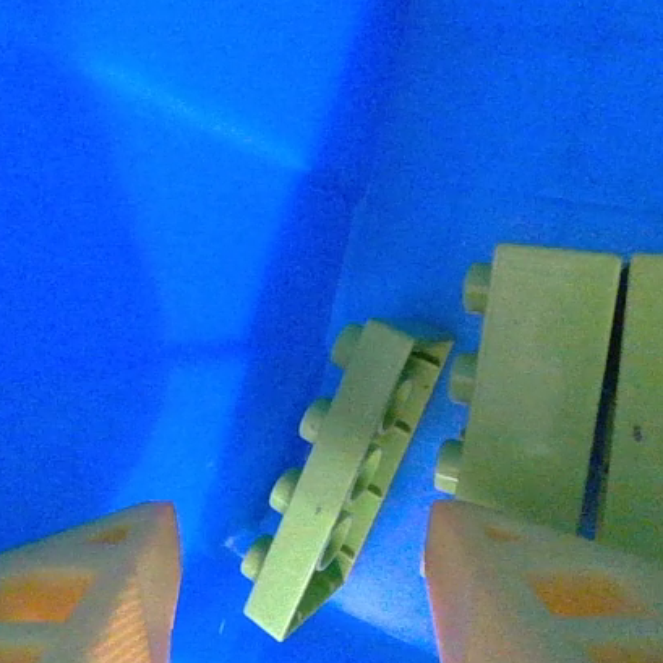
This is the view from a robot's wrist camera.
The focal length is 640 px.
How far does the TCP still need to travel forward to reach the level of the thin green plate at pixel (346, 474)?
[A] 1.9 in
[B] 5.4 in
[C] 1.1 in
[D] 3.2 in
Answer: [C]
